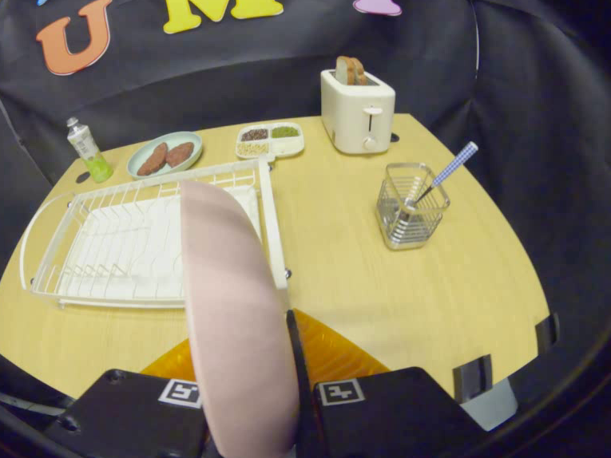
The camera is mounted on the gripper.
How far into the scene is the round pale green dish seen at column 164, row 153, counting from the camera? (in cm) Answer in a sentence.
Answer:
From the lens, the round pale green dish seen at column 164, row 153 is about 55.5 cm away.
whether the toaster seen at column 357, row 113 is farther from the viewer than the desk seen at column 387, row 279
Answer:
Yes.
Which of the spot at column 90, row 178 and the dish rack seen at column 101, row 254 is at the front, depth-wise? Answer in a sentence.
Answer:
Comparing the spot at column 90, row 178 and the dish rack seen at column 101, row 254, the smaller distance from the camera belongs to the dish rack seen at column 101, row 254.
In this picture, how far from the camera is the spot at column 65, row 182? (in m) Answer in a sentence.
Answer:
The estimated depth of the spot at column 65, row 182 from the camera is 0.524 m.
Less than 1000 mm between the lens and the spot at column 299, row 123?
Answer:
Yes.
